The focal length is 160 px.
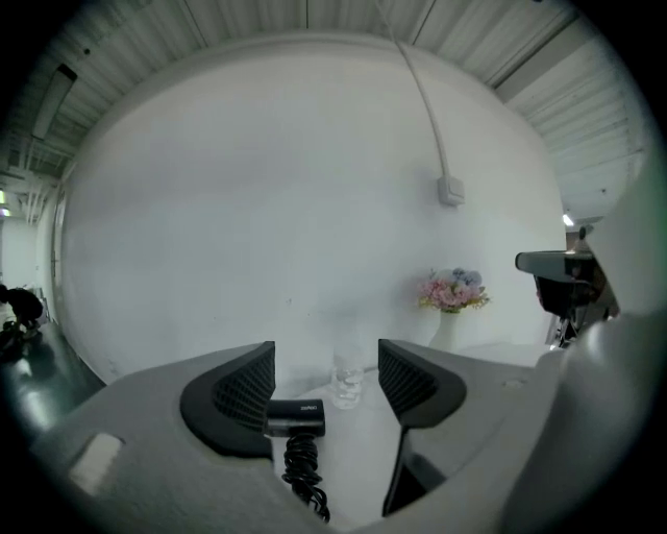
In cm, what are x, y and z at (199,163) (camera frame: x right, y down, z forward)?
(-48.3, -37.8, 41.9)

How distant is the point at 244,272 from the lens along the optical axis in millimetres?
440

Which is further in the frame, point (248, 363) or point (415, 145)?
point (415, 145)

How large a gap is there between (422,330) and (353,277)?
30.4 centimetres

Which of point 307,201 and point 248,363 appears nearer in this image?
point 248,363

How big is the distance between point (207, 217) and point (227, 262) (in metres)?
0.171

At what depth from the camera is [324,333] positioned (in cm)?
45.0

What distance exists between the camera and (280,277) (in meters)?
0.444

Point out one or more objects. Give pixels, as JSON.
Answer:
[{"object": "black hair dryer", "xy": [294, 416]}]

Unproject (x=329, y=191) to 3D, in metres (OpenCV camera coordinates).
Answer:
(-0.002, -0.221, 0.444)

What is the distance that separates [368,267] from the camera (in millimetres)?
453

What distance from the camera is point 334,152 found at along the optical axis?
1.445ft

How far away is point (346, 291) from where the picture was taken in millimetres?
451

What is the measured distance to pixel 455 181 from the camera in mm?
415

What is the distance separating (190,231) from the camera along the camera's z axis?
428mm

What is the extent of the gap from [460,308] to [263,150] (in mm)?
754

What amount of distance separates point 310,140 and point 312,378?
2.561ft
